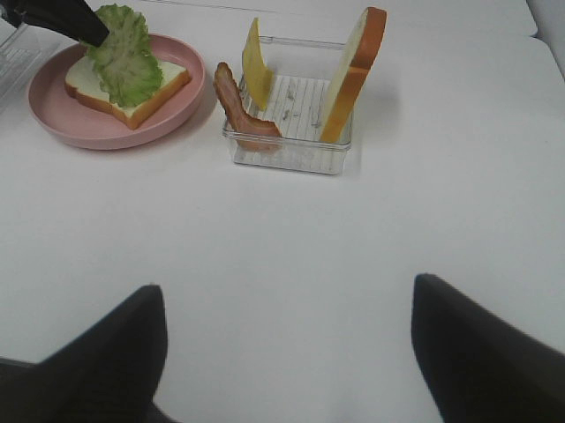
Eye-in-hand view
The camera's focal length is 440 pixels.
The point at (260,50) to the point at (78,120), how far? Measure in centimeters. Roughly is fine.

24

The point at (404,209) to the point at (22,244), how far? Measure in centimeters. Roughly is fine.

37

The point at (254,86) to the point at (553,207), how far? Measure in centimeters. Roughly is fine.

35

What distance is the point at (254,86) from the camera at? Measure in centimeters. Roughly is fine.

53

Work out how far the point at (200,337) is from the camera's viewpoint. Measure in centimeters. Roughly is fine.

36

Range to the point at (260,50)? Measure in centimeters. Roughly is fine.

57

Estimate the camera's range to the point at (404,209). Measure in centimeters. Roughly is fine.

45

how far away is the point at (553,207) from the camera in this shot
Measure in centimeters. Roughly is fine.

45

